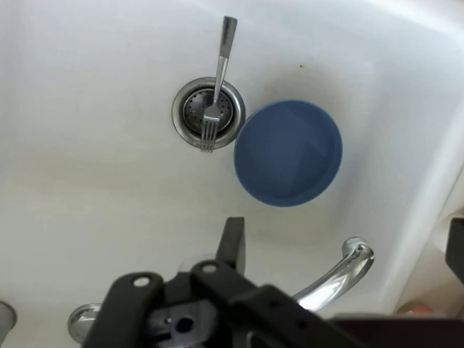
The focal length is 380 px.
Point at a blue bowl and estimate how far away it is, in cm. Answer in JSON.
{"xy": [288, 142], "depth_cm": 60.0}
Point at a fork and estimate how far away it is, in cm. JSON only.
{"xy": [213, 112], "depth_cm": 59.4}
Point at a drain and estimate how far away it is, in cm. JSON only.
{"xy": [192, 101], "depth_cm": 57.7}
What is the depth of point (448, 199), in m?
0.532
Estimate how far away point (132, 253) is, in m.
0.637
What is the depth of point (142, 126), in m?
0.566
